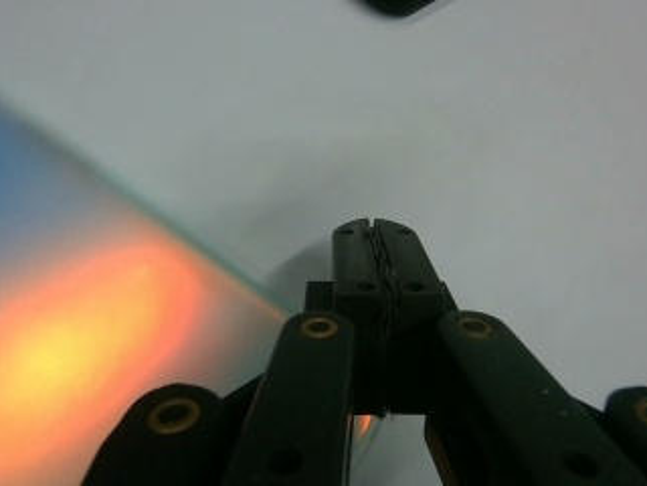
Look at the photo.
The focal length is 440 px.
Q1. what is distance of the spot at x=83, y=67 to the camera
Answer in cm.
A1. It's roughly 13.1 centimeters from the lens.

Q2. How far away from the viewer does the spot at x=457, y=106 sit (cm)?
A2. Around 14.2 centimeters.

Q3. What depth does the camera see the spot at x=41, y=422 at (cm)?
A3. 9.1 centimeters or so.

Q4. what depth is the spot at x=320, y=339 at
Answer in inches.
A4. Depth: 2.6 inches.

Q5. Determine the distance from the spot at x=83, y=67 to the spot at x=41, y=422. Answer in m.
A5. I'd say 0.099 meters.

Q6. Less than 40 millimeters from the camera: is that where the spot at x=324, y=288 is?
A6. No.

